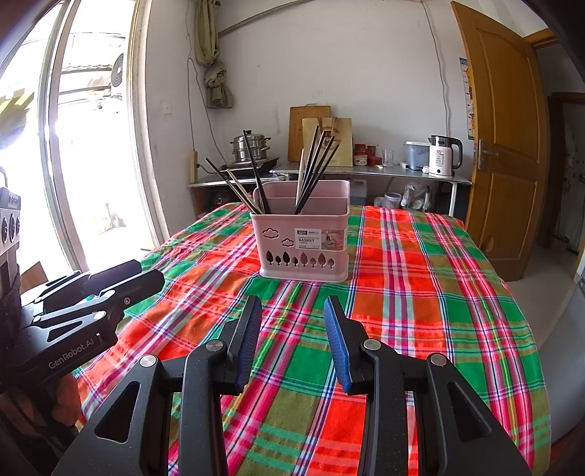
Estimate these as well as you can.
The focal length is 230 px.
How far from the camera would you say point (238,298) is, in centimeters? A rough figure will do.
It's 33 centimeters away.
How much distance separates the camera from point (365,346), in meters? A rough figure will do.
About 0.07 meters from the camera.
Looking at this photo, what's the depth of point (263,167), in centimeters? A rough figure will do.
That's 138 centimeters.
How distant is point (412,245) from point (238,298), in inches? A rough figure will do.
roughly 14 inches
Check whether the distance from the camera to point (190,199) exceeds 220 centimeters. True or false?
false
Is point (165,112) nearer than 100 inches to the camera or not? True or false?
true
